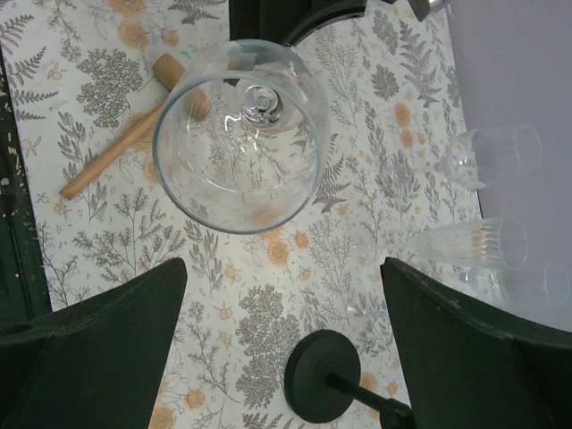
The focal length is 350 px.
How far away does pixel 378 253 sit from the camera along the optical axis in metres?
0.531

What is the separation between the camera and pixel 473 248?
37.2cm

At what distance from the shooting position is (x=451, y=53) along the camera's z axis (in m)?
0.671

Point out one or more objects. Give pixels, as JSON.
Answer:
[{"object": "wine glass", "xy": [237, 134]}]

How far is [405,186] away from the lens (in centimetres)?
57.2

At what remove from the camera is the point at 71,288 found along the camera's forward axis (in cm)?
32.6

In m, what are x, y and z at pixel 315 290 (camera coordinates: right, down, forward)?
(0.039, 0.095, 0.467)

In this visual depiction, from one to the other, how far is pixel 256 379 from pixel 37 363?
1.285 feet

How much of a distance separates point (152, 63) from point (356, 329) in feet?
1.395

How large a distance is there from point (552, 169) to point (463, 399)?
670mm

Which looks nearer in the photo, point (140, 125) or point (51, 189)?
point (51, 189)

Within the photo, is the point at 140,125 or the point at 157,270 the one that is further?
the point at 140,125

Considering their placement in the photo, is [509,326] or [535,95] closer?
[509,326]

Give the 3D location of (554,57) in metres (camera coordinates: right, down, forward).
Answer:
(0.434, -0.260, 0.562)

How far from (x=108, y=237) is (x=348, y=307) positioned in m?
0.320

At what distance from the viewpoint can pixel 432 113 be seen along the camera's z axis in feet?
2.047

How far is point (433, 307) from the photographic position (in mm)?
95

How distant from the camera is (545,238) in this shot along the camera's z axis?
62.0cm
